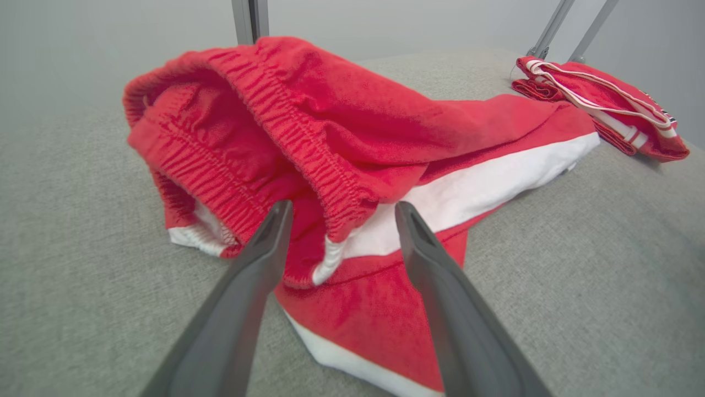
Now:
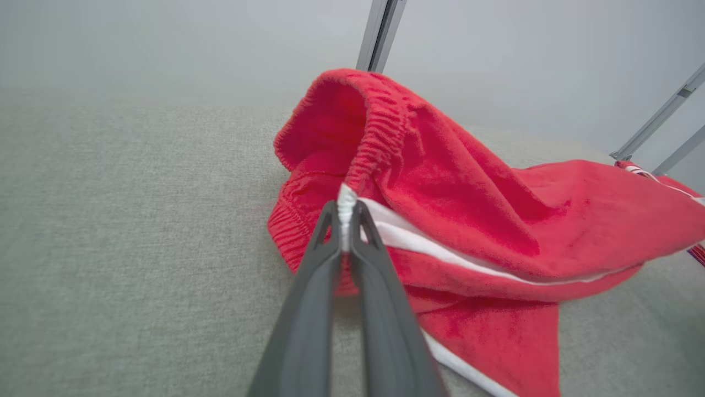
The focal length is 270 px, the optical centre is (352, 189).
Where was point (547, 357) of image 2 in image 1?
hidden
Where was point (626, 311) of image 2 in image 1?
[530, 226]
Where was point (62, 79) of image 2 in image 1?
out of view
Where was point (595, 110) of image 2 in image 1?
[506, 8]
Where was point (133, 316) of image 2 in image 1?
out of view
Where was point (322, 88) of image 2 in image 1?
moved
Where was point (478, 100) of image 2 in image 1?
[384, 25]
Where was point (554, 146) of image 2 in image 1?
[458, 59]
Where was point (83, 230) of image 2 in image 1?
out of view
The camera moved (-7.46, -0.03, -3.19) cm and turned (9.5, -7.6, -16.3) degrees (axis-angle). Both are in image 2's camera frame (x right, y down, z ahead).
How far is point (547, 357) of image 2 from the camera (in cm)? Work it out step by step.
Match in image 1: hidden, so can't triangulate
Depth by eye: about 14.5 cm
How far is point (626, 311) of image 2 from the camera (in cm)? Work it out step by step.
Match in image 1: (530, 226)
Lens distortion: too large to triangulate
Depth by eye: about 19.0 cm
